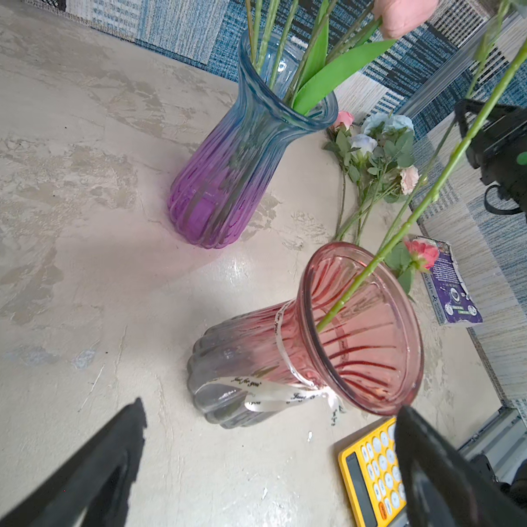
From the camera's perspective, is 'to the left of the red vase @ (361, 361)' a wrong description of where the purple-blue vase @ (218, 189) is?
no

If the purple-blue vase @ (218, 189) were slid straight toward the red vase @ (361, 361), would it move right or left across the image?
right

